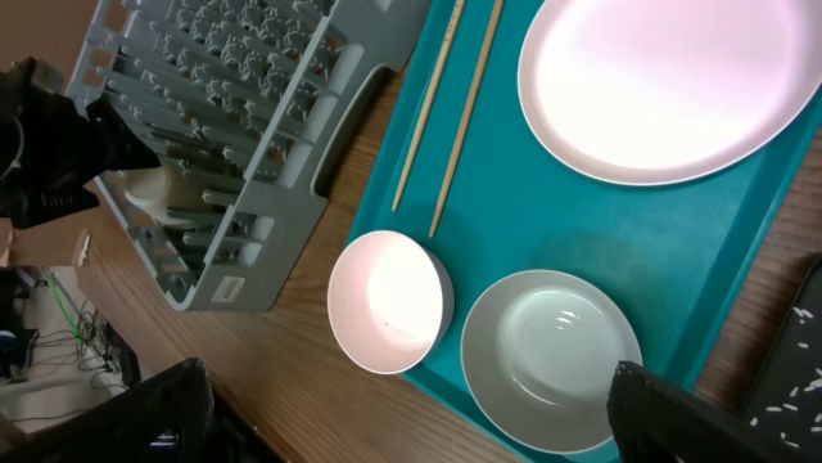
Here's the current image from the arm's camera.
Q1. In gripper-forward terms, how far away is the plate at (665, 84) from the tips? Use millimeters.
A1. 244

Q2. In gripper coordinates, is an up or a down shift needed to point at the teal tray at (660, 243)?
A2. down

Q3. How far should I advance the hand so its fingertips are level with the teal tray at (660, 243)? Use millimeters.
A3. 190

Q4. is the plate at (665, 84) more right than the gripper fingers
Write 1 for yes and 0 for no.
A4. 1

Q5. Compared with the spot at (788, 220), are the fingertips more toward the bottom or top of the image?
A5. bottom

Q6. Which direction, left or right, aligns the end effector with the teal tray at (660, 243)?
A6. right

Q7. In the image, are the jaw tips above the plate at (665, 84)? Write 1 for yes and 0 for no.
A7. 0

